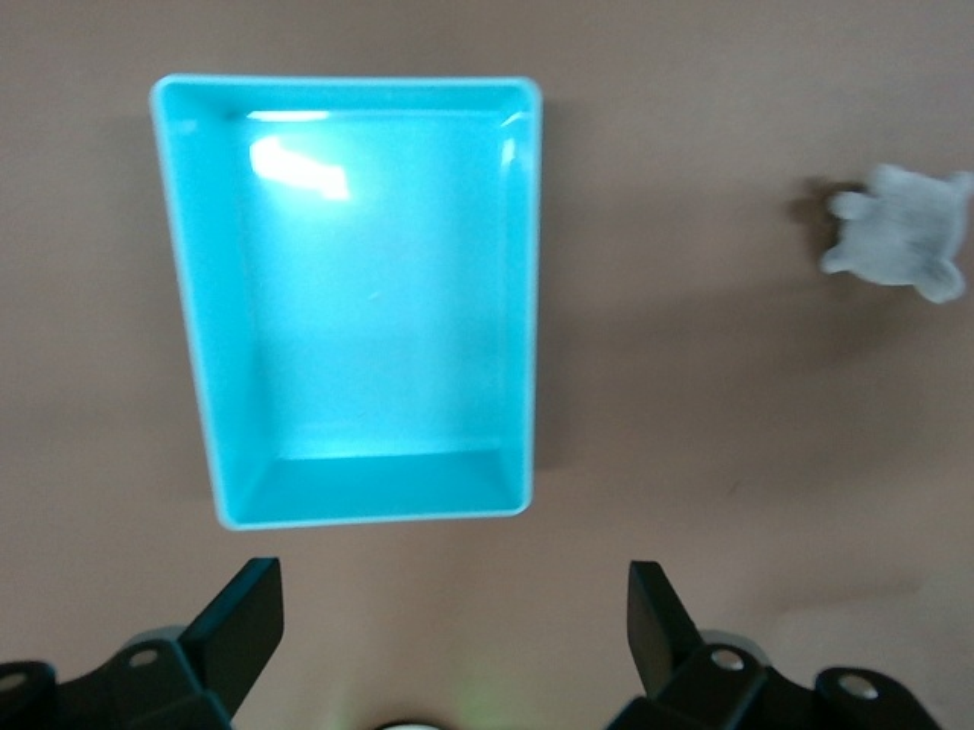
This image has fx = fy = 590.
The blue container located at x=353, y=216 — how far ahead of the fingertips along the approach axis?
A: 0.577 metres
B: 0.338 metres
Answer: B
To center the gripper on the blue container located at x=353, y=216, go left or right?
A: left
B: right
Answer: A
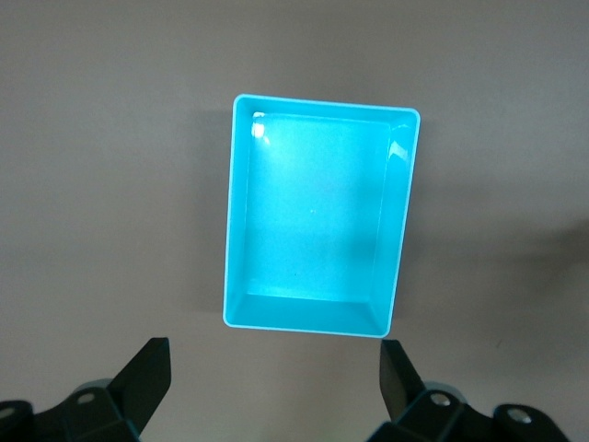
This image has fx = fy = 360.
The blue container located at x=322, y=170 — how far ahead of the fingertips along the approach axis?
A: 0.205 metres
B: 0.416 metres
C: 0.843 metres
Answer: B
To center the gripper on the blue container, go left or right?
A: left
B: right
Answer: B
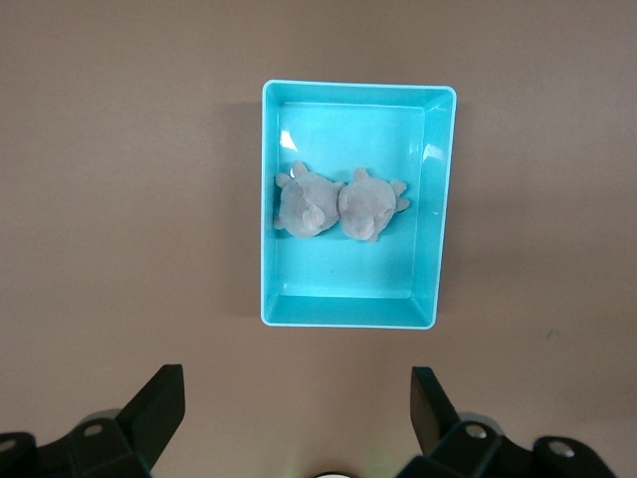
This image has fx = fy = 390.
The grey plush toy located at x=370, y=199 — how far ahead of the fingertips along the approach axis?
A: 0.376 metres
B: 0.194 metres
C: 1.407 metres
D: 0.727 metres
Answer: A
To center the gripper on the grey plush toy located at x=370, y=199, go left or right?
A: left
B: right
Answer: B
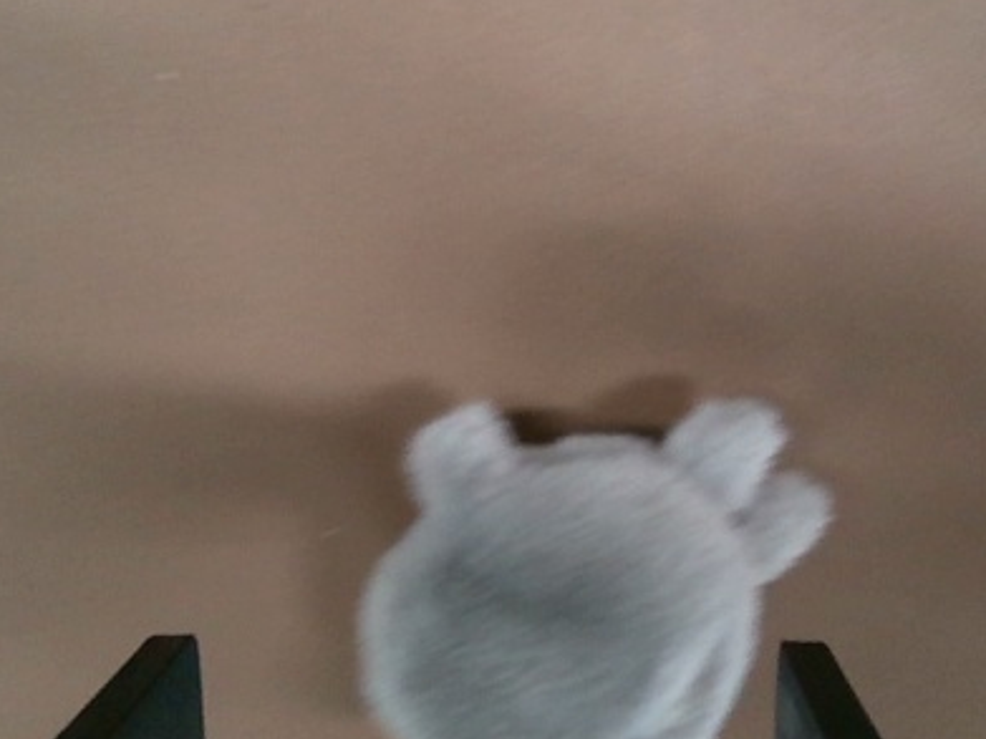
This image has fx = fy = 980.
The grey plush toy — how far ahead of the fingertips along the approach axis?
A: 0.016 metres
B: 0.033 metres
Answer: B
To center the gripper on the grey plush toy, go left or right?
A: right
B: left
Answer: A
